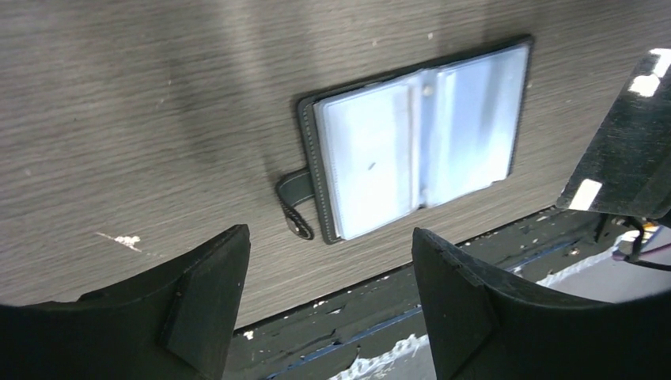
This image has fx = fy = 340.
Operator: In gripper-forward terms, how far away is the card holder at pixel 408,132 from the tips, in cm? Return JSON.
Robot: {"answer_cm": 7.7}
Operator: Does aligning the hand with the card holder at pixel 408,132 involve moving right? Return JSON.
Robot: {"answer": true}
